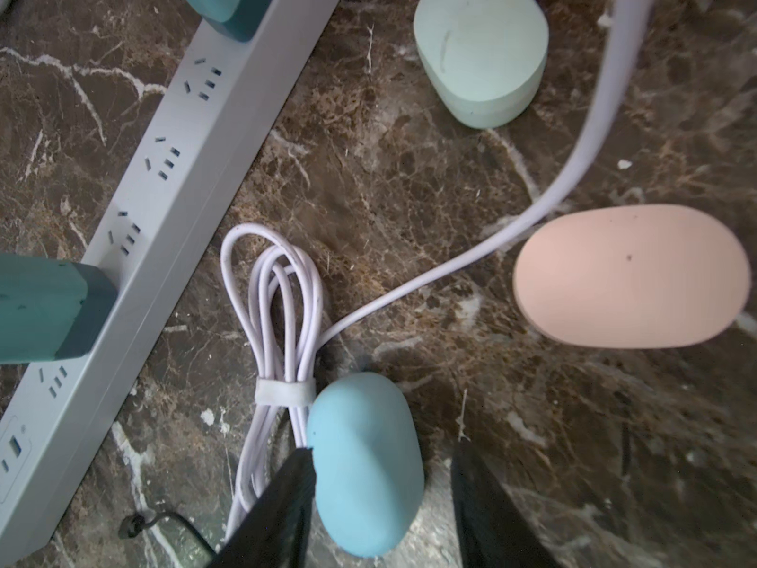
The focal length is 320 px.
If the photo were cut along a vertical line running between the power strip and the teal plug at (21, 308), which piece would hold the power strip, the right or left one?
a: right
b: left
a: right
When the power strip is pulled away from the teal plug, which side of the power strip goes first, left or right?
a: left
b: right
b: right
